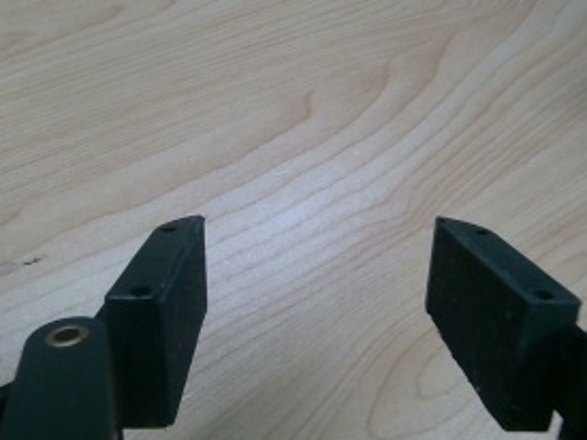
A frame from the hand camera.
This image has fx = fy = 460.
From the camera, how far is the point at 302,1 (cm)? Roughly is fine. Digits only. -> 26
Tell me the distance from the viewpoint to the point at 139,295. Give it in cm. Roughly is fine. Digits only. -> 7
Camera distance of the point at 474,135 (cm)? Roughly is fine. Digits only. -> 22
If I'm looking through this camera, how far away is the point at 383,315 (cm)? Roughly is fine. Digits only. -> 17
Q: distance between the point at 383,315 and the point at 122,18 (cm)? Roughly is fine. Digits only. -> 19
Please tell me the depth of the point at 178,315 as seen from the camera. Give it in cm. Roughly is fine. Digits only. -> 8
